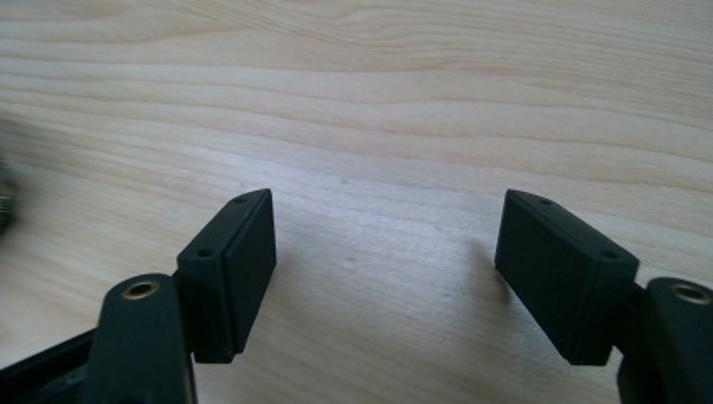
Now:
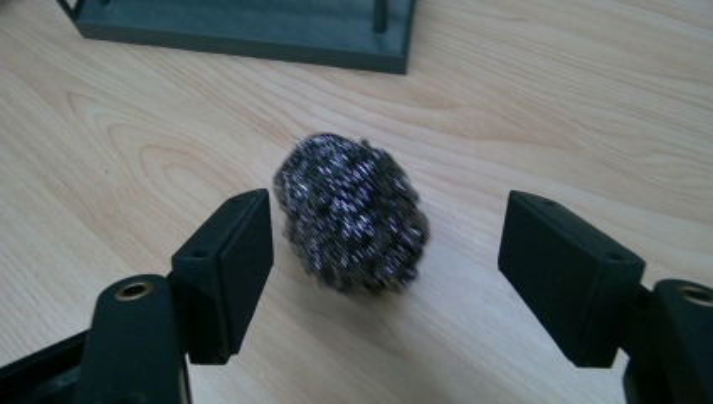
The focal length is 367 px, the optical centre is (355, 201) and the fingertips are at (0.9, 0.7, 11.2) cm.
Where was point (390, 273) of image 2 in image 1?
out of view
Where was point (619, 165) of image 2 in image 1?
[316, 31]
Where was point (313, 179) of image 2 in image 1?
out of view
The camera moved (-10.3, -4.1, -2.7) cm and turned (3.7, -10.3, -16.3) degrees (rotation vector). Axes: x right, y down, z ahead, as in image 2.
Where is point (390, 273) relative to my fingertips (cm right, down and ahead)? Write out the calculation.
Match in image 1: out of view, so can't triangulate
Depth ≈ 12.7 cm
Right of the camera = (x - centre x) · depth / focal length = (390 - 355) · 12.7 / 367 = 1.2 cm
Down from the camera = (y - centre y) · depth / focal length = (273 - 201) · 12.7 / 367 = 2.5 cm
From the fingertips = (right, down, depth) - fingertips = (1.2, 2.5, 12.7) - (0.9, 0.7, 11.2) = (0.3, 1.8, 1.5) cm
Between the fingers? no
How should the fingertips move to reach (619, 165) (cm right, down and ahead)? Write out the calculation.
Match in image 1: (316, 31)
Lens distortion: small
With the camera's turn undone = (316, 31) rotated by (-3.7, 10.3, 16.3) degrees = (427, 63)
Parallax in x = 427 - 619 = -192 px
Pixels from centre = 427 - 355 = 72 px
Depth = (focal length · move right - pixels from centre · move ahead) / parallax = (367 · (-10.3) - 72 · (-2.7)) / (-192) = (-3780.1 - (-194.4)) / (-192) = -3585.7 / (-192) = 18.7 cm
Right of the camera ≈ 13.6 cm
Down from the camera ≈ -1.8 cm
From the fingertips = (right, down, depth) - fingertips = (13.6, -1.8, 18.7) - (0.9, 0.7, 11.2) = (12.7, -2.5, 7.5) cm
Between the fingers? no
